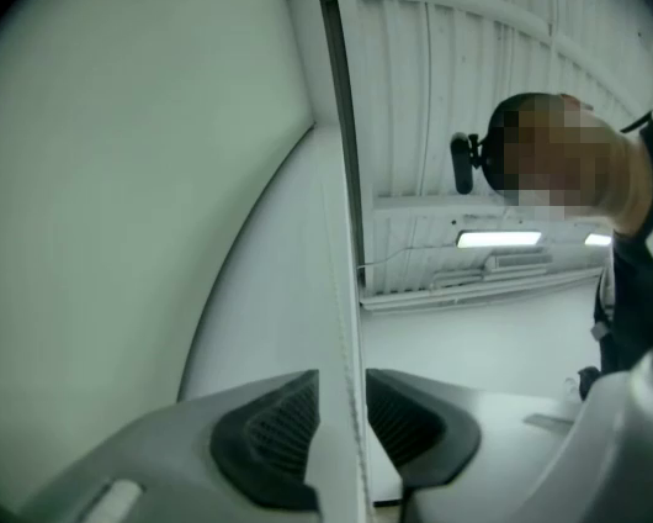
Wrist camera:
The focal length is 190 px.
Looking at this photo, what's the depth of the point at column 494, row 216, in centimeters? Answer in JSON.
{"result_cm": 154}

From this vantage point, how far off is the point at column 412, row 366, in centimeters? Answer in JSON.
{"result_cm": 187}

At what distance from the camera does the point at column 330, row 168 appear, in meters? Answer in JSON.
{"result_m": 0.46}

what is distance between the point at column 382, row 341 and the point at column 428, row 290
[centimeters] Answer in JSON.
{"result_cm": 86}

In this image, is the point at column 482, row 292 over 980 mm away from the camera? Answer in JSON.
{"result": true}

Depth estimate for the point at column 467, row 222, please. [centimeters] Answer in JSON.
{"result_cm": 165}

